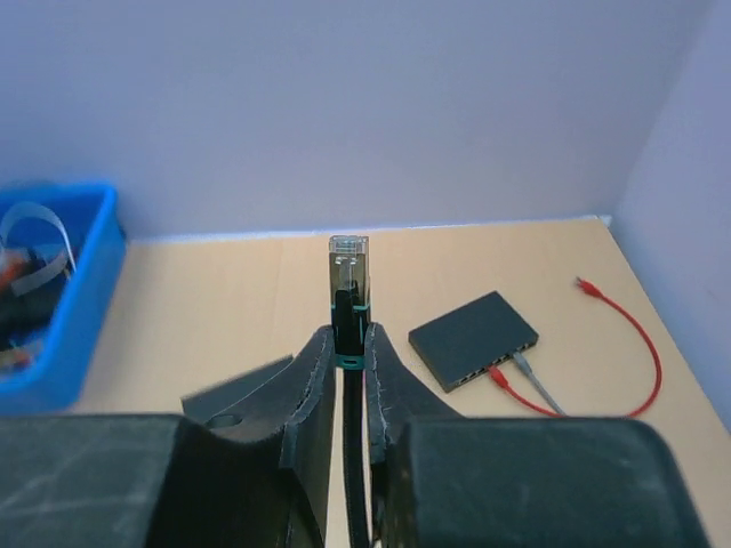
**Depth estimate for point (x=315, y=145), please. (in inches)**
27.7 inches.

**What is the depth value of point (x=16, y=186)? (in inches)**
29.4 inches.

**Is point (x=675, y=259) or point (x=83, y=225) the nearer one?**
Point (x=675, y=259).

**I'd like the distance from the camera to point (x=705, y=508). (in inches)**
19.6 inches.

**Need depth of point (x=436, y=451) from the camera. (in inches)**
1.3 inches.

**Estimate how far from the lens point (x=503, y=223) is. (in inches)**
33.0 inches.

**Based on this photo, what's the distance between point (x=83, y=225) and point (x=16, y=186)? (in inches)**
4.5 inches.

